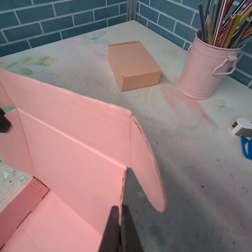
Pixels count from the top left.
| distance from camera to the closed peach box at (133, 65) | 14.5 inches |
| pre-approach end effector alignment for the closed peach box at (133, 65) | Right: 1.7 inches and up: 2.6 inches |
